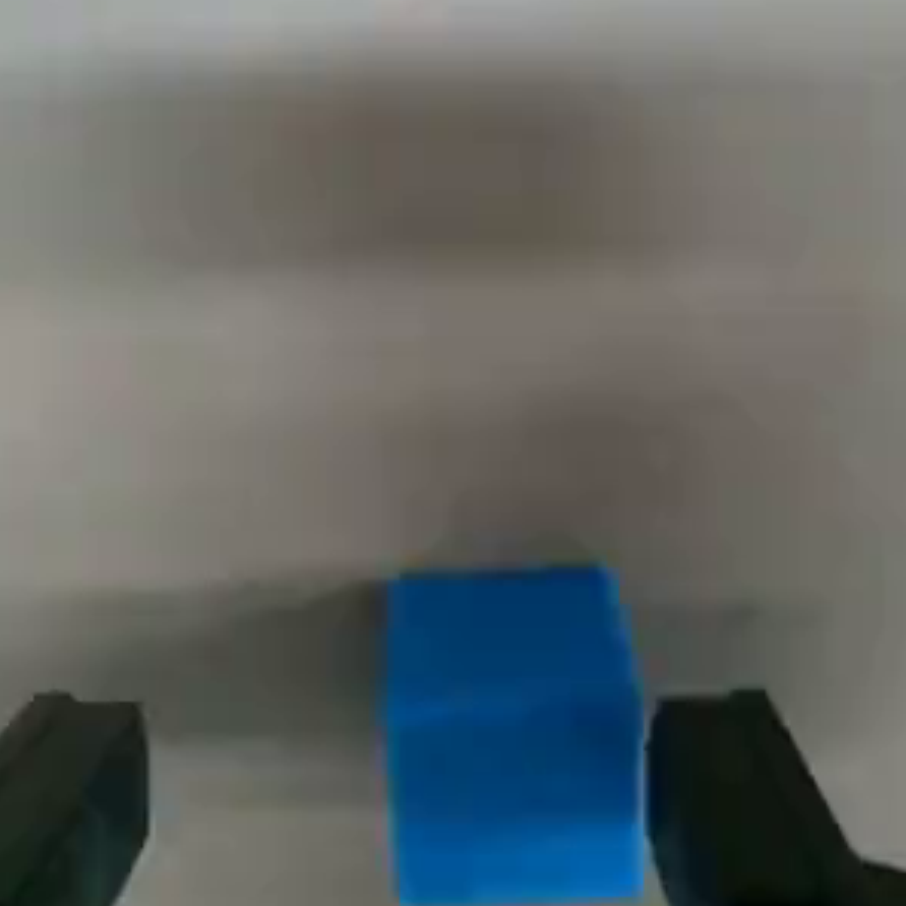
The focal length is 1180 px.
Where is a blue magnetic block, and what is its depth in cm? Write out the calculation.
Location: (514, 733)
Edges: (507, 571), (520, 904)
Apparent size = √((520 - 507)² + (904 - 571)²) = 333 px
True size ≈ 4.7 cm
Distance = focal length × true size / apparent size = 1180 × 4.7 / 333 = 16.7 cm
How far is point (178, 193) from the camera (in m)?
0.167
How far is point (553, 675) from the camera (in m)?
0.159
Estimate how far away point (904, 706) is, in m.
0.198
